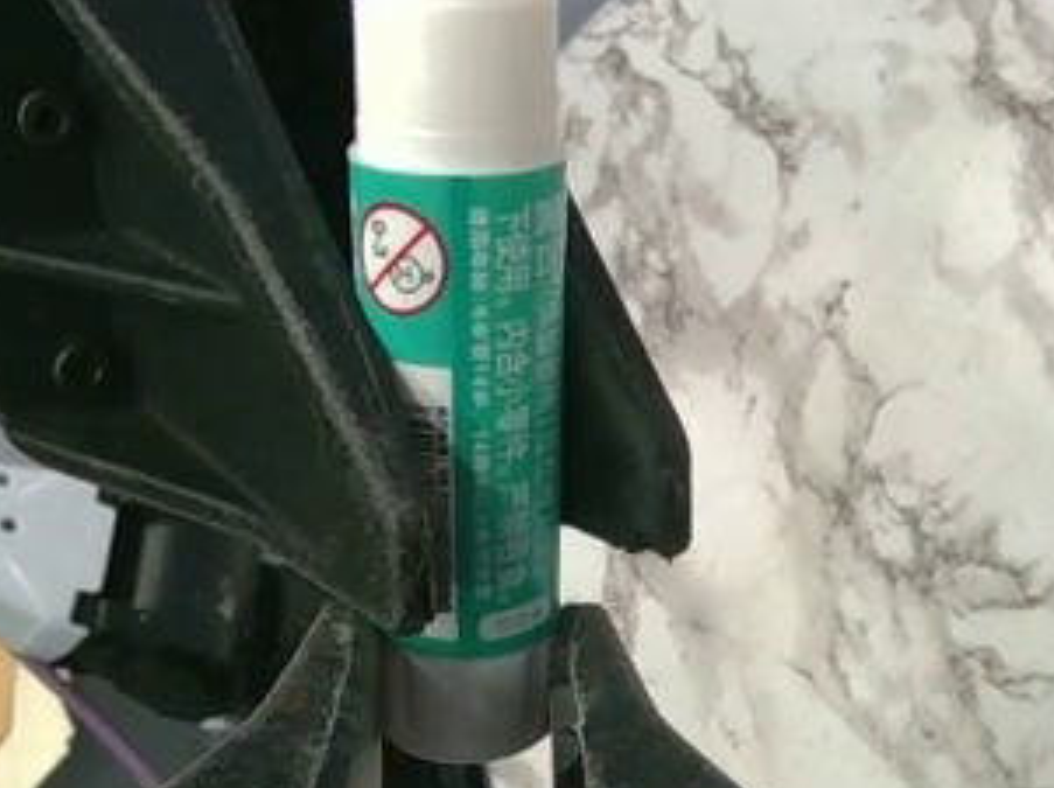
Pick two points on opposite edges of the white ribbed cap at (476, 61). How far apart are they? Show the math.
Actual size ≈ 1.7 cm
Opposite edges: (355, 61), (555, 61)
Size in the image = 555 − 355 = 200 px
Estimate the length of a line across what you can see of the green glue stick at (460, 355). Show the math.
Actual size ≈ 1.6 cm
Opposite edges: (390, 355), (562, 355)
Size in the image = 562 − 390 = 172 px
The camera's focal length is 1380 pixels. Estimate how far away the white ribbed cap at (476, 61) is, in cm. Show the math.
Distance = focal length × actual size ÷ size in the image = 1380 × 1.7 ÷ 200 = 11.7 cm
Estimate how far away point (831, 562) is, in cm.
46.3
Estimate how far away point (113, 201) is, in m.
0.162
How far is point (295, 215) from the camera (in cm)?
12.7
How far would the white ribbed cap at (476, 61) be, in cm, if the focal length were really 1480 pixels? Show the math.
Distance = focal length × actual size ÷ size in the image = 1480 × 1.7 ÷ 200 = 12.6 cm
